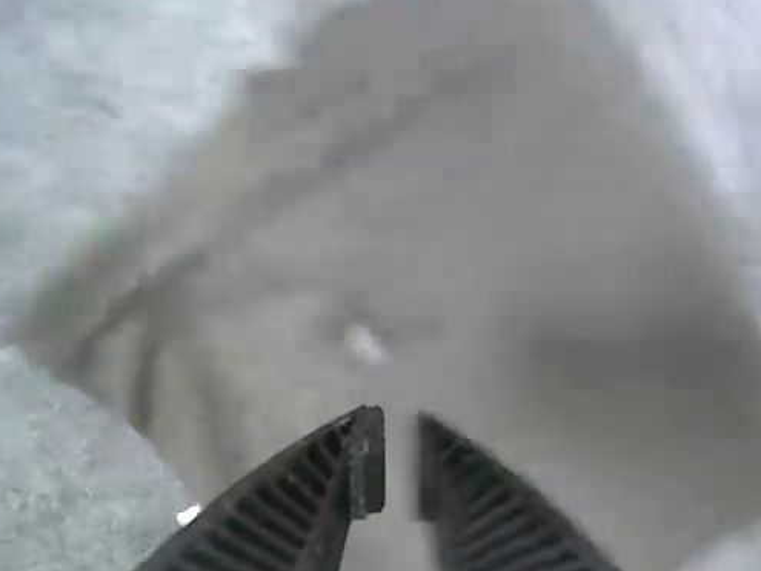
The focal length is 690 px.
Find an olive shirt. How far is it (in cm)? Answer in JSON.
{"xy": [511, 254], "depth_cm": 19.1}
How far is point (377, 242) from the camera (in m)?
0.189
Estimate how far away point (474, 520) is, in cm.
10.2
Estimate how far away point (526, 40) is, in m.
0.179
